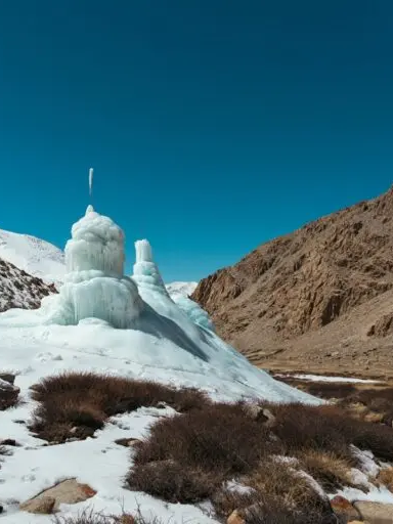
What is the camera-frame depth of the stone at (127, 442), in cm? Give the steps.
Opposite edges: (114, 441), (141, 441)
True size across the view ≈ 35.7 cm
Size in the image = 141 - 114 = 27 px
Focal length ≈ 500 px
Distance from the camera = focal length · true size / size in the image = 500 · 35.7 / 27 = 661.1 cm
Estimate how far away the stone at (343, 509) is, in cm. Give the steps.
Opposite edges: (336, 495), (351, 522)
True size across the view ≈ 32.6 cm
Size in the image = √((351 - 336)² + (522 - 495)²) = 31 px
Distance from the camera = focal length · true size / size in the image = 500 · 32.6 / 31 = 525.8 cm
